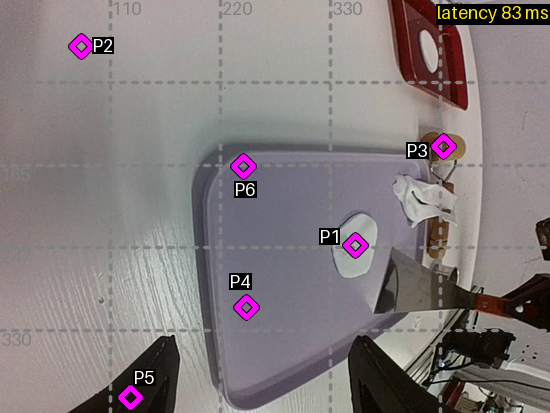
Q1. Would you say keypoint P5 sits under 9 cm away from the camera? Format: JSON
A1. {"value": true}

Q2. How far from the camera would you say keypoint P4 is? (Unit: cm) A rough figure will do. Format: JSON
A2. {"value_cm": 21}

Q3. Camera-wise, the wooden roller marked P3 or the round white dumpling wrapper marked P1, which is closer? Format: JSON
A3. {"value": "round white dumpling wrapper"}

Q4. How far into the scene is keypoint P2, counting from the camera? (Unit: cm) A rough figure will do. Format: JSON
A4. {"value_cm": 13}

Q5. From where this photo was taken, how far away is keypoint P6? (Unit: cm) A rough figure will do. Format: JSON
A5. {"value_cm": 20}

